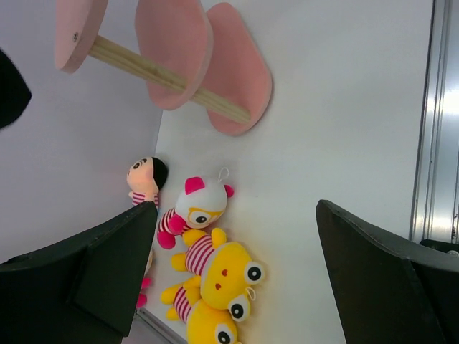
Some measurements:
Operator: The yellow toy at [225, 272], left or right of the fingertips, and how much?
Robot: 1.5 centimetres to the left.
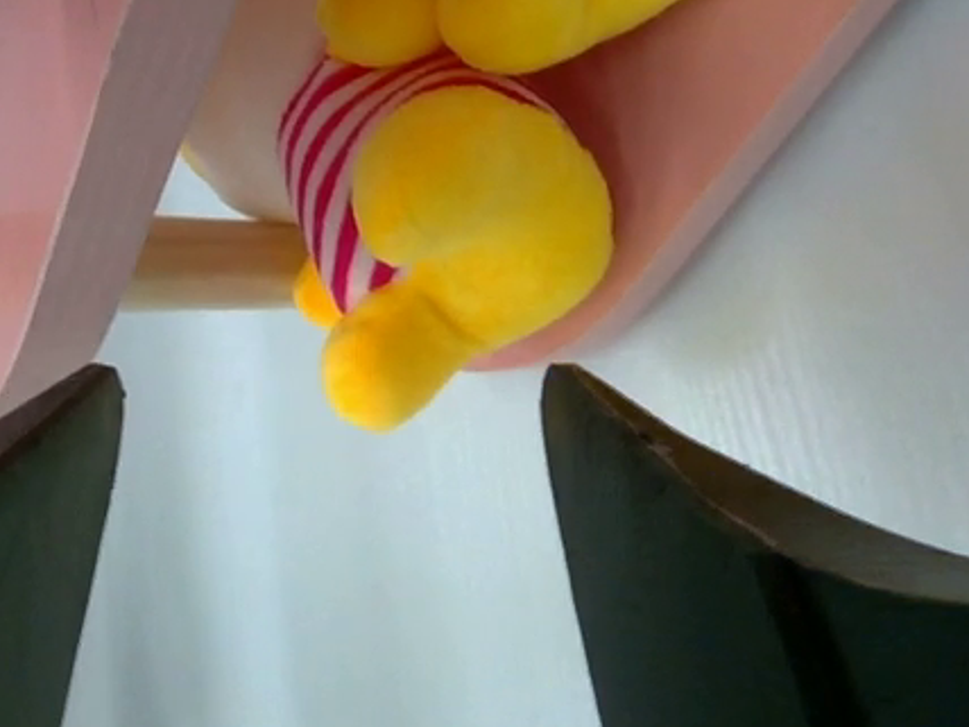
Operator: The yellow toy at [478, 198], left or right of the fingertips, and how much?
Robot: 3.4 centimetres to the right.
